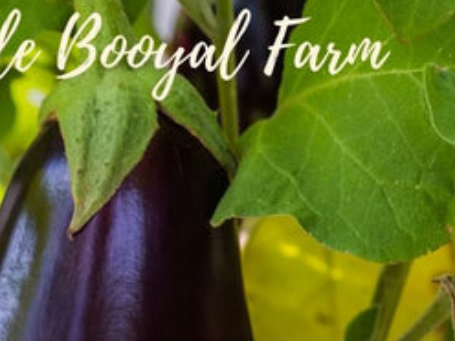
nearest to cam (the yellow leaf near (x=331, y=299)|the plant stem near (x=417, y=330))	The plant stem.
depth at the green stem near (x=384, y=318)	66.2 cm.
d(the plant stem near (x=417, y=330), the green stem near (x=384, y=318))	4.8 cm.
